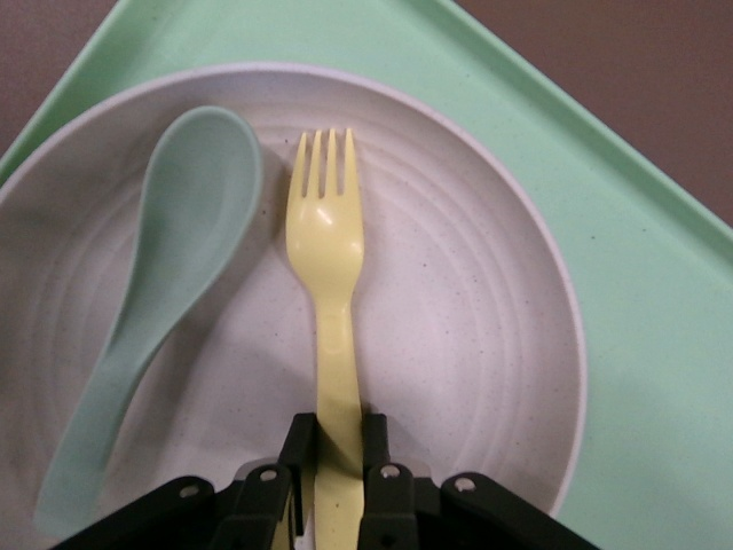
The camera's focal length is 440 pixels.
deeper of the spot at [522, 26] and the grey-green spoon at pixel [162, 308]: the spot at [522, 26]
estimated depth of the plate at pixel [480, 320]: 15.8 centimetres
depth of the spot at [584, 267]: 16.4 centimetres
